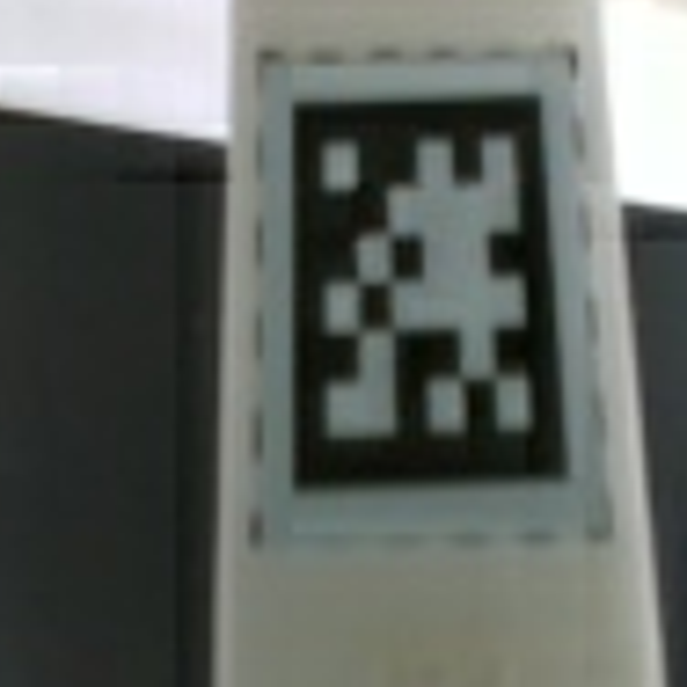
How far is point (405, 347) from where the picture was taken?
0.075 metres

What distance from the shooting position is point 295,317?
0.075 meters

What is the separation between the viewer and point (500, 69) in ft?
0.263

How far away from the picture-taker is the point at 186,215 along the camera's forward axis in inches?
8.86

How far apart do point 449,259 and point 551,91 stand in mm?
10

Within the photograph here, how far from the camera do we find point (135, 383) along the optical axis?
0.247 m

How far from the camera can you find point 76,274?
0.234 meters

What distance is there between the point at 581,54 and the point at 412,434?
20mm

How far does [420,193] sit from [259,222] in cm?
1.1

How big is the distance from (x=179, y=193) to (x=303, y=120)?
0.146 m

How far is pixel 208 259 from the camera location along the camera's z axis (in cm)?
23.0

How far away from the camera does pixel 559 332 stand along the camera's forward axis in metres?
0.075

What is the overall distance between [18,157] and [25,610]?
8.8cm

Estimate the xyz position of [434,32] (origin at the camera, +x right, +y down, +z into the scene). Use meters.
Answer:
(0.006, -0.012, 0.081)

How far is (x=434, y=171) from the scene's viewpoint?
0.256ft

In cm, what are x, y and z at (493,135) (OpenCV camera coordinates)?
(1.0, -0.8, 7.9)

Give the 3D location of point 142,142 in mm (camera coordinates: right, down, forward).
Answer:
(-37, -21, 218)
